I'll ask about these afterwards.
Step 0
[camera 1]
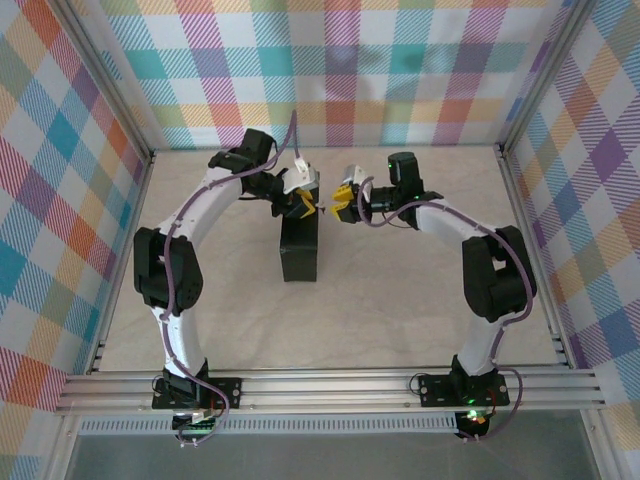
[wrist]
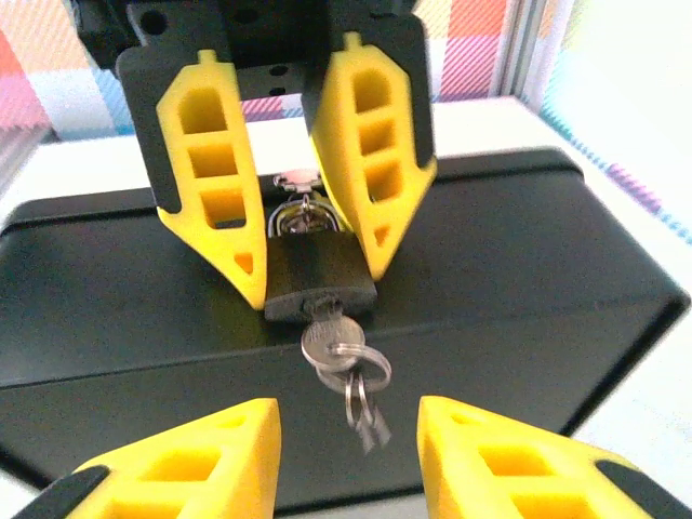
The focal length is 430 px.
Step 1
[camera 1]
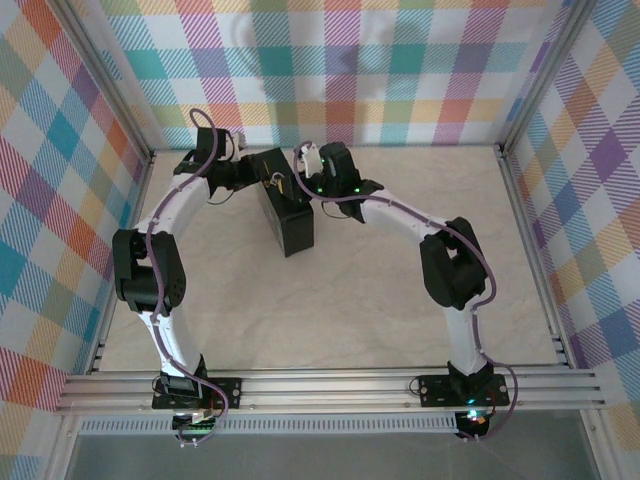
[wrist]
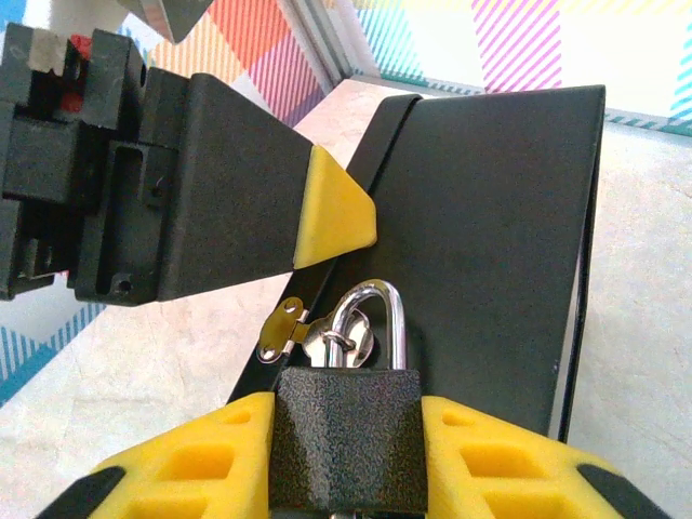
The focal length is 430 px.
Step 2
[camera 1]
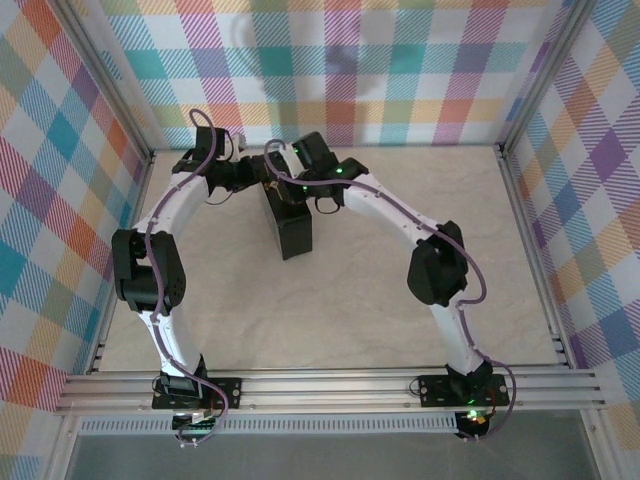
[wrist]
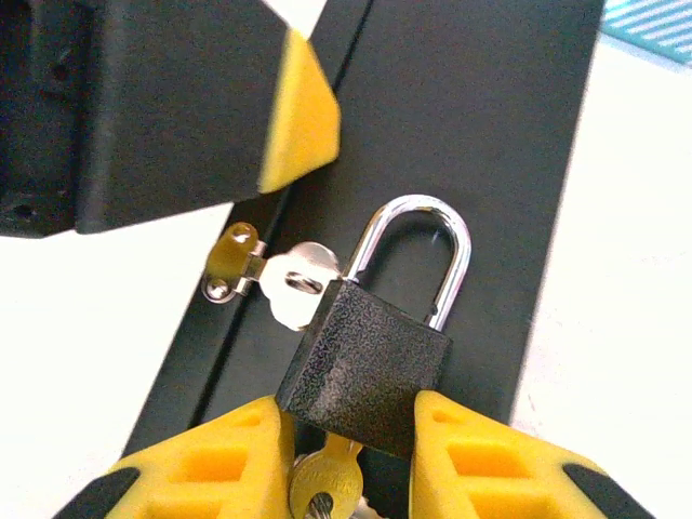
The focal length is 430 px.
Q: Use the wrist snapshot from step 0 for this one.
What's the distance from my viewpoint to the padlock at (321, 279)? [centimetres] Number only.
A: 11.7
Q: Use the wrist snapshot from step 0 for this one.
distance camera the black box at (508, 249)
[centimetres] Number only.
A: 14.3
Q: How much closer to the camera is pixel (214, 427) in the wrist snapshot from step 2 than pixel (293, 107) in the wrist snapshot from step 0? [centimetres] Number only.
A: 60.0
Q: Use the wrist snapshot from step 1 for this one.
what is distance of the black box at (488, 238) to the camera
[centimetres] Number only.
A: 12.5
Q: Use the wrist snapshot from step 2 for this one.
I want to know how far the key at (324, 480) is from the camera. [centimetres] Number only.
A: 8.8
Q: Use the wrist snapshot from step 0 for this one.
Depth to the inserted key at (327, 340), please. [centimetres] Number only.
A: 11.1
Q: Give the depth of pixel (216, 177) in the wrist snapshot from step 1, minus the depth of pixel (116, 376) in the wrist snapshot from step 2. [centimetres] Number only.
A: -19.6
